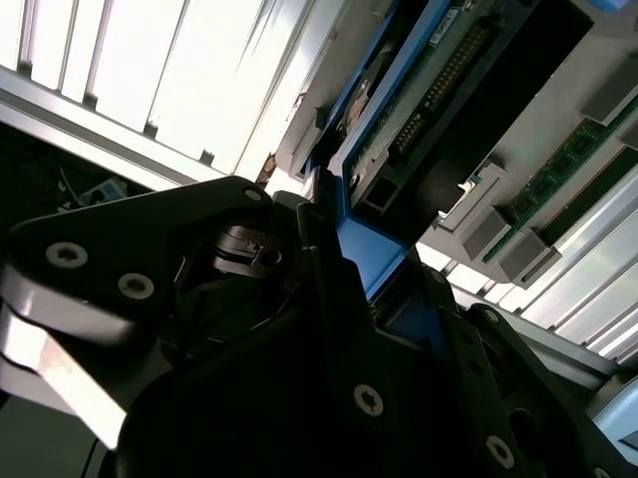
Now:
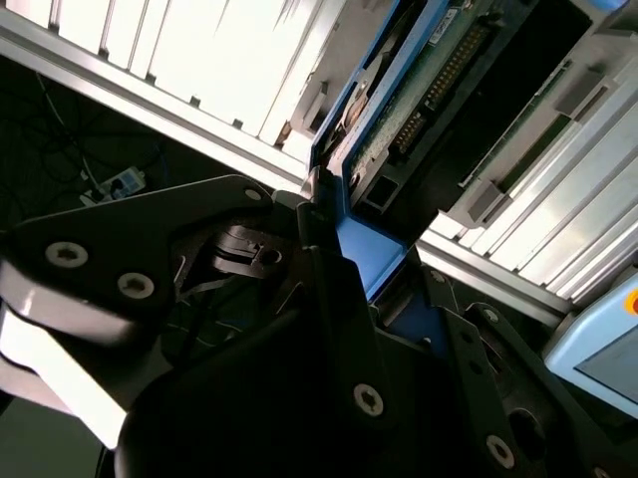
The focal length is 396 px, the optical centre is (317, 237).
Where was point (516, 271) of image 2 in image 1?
[552, 329]
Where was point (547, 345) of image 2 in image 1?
[590, 408]
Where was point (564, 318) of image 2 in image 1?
[608, 380]
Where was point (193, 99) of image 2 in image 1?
[148, 127]
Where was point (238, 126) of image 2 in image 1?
[208, 162]
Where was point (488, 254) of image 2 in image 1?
[520, 310]
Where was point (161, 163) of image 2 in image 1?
hidden
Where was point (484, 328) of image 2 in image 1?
on the gripper
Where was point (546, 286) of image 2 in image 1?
[587, 345]
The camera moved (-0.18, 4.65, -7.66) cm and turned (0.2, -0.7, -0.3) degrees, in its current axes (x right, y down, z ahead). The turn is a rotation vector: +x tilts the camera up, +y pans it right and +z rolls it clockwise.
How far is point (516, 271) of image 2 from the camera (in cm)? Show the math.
Same point in image 1: (552, 329)
Lens distortion: small
Corrected for the turn = (552, 329) rotated by (-0.2, 0.7, 0.3) degrees = (558, 332)
Disparity in y = 332 - 271 = 61 px
Pixels from centre = 332 - 237 = 95 px
Depth = (focal length · move down - pixels from centre · move ahead) / disparity = (396 · 4.65 - 95 · (-7.66)) / 61 = (1841.4 - (-727.7)) / 61 = 2569.1 / 61 = 42.1 cm
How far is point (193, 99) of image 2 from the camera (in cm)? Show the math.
Same point in image 1: (148, 127)
Lens distortion: small
Corrected for the turn = (148, 127) rotated by (-0.2, 0.7, 0.3) degrees = (154, 128)
Disparity in x = 154 - 193 = -39 px
Pixels from centre = 154 - 317 = -163 px
Depth = (focal length · move right - pixels from centre · move ahead) / disparity = (396 · (-0.18) - (-163) · (-7.66)) / (-39) = (-71.28 - 1248.58) / (-39) = -1319.86 / (-39) = 33.8 cm
